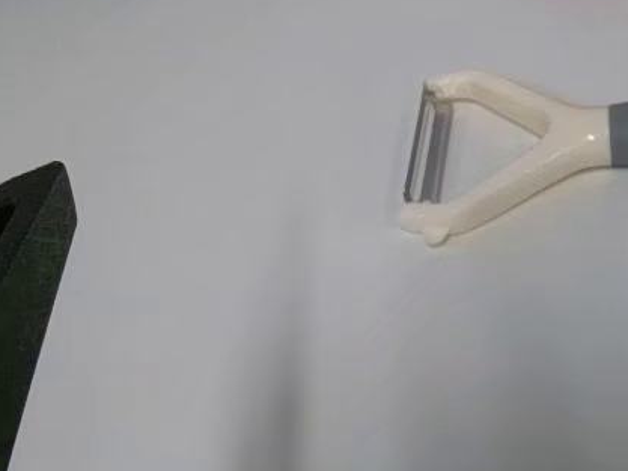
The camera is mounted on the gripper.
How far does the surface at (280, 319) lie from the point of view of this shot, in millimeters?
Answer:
276 mm.
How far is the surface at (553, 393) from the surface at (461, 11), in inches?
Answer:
7.0 in.
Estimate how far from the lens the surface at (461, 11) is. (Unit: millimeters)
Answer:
371 mm.
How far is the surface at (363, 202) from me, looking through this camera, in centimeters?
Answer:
30.5 cm.
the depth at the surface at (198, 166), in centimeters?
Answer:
32.9 cm.
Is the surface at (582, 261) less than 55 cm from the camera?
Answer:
Yes.
